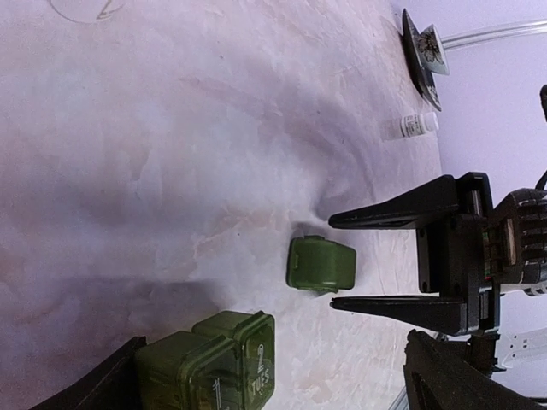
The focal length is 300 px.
Question: Along the camera axes (x right, y down, z forward), how far is the bottle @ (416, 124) from the camera in each direction? Give signed values in mm.
Answer: (192, -110, 369)

